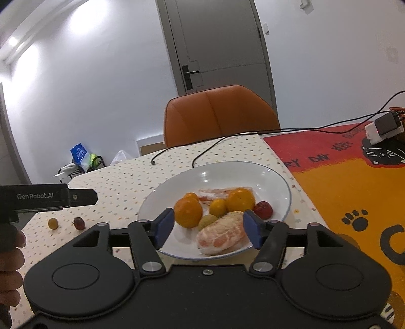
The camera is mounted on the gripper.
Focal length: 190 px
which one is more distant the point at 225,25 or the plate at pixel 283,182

point at 225,25

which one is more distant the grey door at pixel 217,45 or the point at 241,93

grey door at pixel 217,45

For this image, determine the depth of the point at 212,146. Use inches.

21.0

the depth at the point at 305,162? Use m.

0.358

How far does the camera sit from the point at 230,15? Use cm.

131.9

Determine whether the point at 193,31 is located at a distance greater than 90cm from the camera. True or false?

True.

